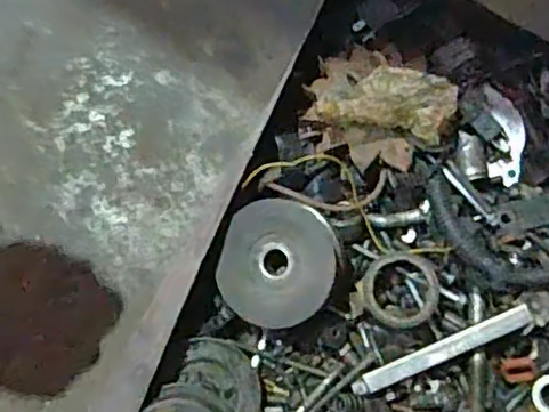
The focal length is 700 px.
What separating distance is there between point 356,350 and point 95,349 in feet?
0.587

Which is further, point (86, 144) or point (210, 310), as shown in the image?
point (86, 144)

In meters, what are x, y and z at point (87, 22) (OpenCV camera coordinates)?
(-0.147, -0.145, 0.550)

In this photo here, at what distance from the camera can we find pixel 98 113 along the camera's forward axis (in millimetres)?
532

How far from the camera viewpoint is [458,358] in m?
0.454

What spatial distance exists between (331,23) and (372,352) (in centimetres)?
24.2

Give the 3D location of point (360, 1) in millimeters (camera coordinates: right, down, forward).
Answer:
(64, -152, 507)

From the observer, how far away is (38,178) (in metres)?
0.516

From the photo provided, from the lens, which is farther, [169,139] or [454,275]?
[169,139]

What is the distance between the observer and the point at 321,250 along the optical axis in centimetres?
44.6

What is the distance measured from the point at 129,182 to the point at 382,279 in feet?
0.646

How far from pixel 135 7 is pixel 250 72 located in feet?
0.351

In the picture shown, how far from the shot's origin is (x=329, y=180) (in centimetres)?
48.6

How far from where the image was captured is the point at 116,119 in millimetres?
531

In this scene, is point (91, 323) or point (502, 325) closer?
point (502, 325)

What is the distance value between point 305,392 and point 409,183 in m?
0.157

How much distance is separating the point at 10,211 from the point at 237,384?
20.5cm

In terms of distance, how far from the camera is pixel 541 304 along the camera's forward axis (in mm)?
466

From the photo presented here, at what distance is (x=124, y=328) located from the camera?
19.46 inches

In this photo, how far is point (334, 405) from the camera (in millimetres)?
466

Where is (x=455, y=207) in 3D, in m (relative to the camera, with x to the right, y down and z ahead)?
(0.126, 0.001, 0.480)
